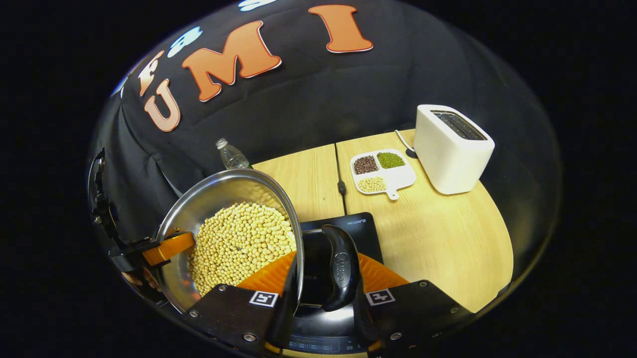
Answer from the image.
Q: What's the z-distance of pixel column 209, row 184 from the camera? A rough figure will do.
A: Relative to the camera, pixel column 209, row 184 sits at a depth of 21 cm.
Q: Pixel column 235, row 274 — depth? A rough figure will do.
A: The distance between the lens and pixel column 235, row 274 is 15 cm.
Q: how far between pixel column 388, row 280 and pixel column 247, row 228
A rough figure will do.
A: The Euclidean distance from pixel column 388, row 280 to pixel column 247, row 228 measures 18 cm.
Q: what depth is pixel column 247, row 228 at
A rough figure will do.
A: Along the camera's viewing axis, pixel column 247, row 228 is 19 cm out.
Q: the depth at pixel column 388, row 280? A rough figure will do.
A: Pixel column 388, row 280 lies at roughly 8 cm from the camera.
